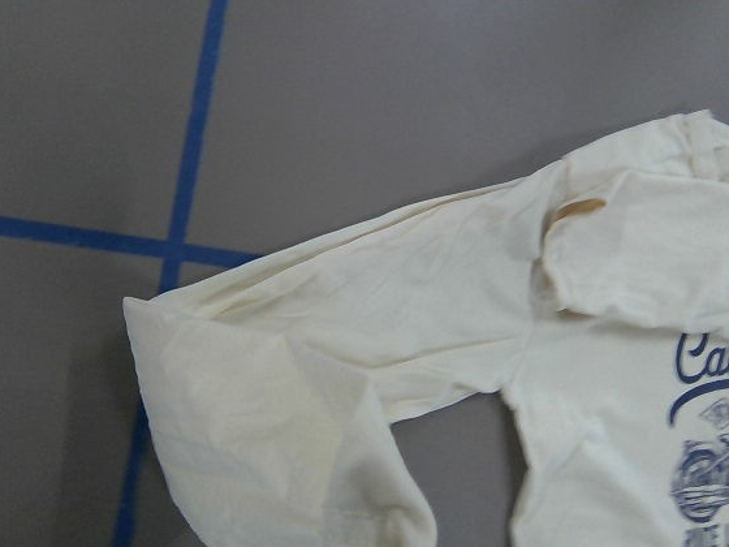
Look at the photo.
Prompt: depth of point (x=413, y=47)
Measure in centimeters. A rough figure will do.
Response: 38 centimeters

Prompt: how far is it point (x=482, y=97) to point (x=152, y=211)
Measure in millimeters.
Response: 220 millimeters

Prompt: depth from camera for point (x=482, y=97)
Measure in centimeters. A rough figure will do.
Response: 40 centimeters

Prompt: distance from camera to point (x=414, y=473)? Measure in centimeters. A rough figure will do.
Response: 37 centimeters

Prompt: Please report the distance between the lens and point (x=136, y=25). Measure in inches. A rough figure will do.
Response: 13 inches

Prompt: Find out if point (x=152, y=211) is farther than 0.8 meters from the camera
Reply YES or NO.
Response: NO

